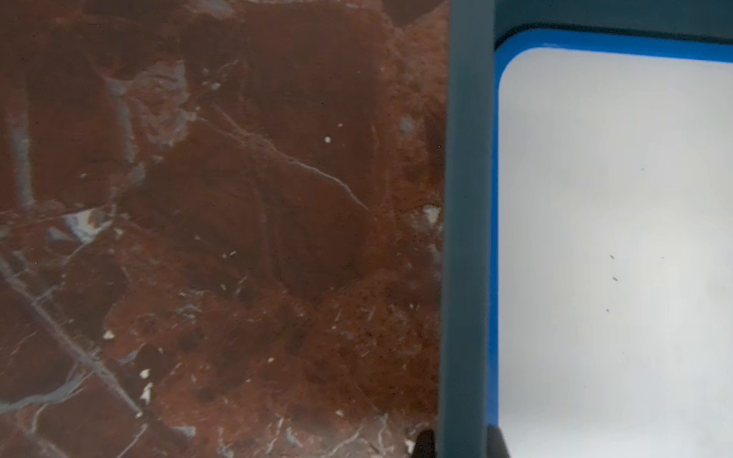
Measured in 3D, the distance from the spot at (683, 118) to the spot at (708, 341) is 7 centimeters.
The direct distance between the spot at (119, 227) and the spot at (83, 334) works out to 3 centimeters.
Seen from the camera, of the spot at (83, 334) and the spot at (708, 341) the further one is the spot at (83, 334).
